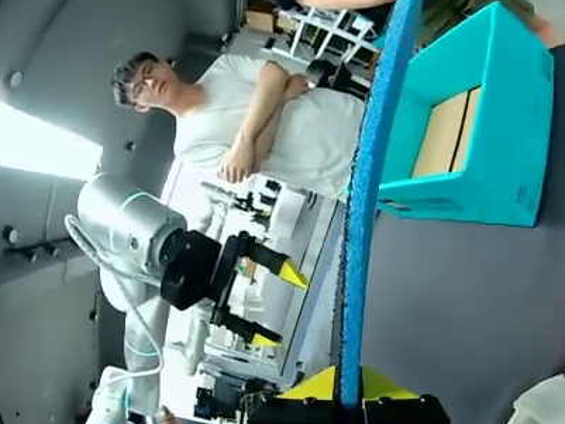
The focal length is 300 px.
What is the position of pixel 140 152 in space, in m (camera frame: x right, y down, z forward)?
(-2.385, -1.033, 4.457)

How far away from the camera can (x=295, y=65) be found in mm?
4557

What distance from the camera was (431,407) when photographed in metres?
0.064

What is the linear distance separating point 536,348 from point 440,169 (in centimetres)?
39.0

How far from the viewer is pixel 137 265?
1.222ft

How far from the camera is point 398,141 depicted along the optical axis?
24.24 inches

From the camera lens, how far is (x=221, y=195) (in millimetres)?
1593

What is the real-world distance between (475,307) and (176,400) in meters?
5.667

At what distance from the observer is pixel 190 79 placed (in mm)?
4528

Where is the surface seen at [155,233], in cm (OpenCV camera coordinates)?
(-16.6, 2.1, 36.0)

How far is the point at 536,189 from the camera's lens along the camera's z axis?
25.9cm

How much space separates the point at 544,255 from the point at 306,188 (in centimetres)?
84.1

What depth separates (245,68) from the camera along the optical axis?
96.3cm

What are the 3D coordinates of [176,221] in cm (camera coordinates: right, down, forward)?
(-14.6, 0.9, 39.0)

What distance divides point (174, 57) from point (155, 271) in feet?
16.749

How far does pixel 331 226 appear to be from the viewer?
116.0 centimetres

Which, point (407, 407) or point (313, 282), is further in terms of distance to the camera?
point (313, 282)

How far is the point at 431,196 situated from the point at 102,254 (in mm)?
480

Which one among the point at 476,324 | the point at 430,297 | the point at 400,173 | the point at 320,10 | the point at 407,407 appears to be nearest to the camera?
the point at 407,407

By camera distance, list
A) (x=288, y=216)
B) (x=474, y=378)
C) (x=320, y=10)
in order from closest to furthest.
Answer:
(x=474, y=378)
(x=288, y=216)
(x=320, y=10)

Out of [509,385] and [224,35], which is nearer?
[509,385]

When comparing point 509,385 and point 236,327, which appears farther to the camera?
point 236,327

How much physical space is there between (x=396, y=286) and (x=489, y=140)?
1.205 feet
